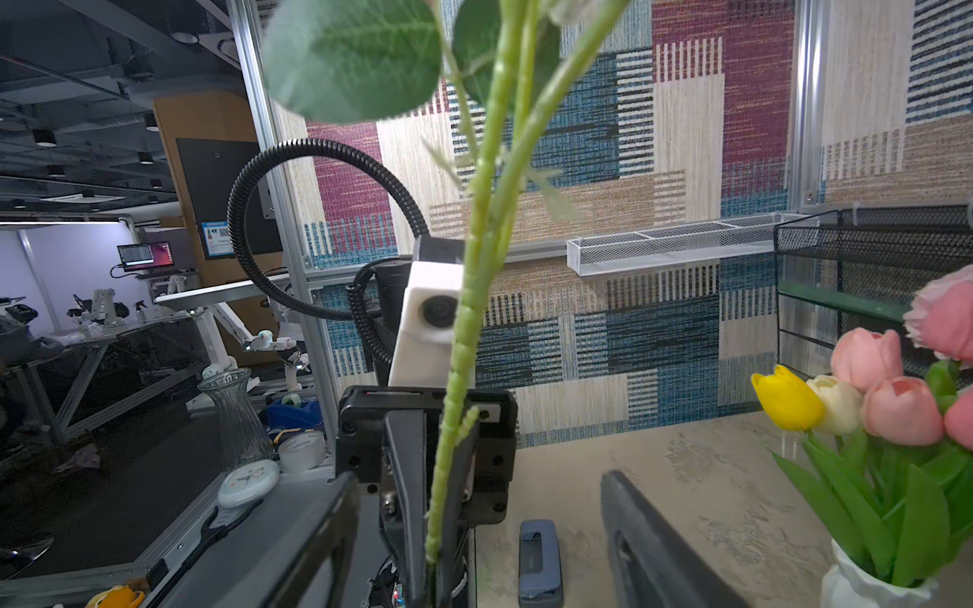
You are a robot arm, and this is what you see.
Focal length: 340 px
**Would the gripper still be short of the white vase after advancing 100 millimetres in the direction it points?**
no

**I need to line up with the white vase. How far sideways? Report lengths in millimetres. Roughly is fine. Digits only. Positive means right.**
284

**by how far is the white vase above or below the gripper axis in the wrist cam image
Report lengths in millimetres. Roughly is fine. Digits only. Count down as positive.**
216

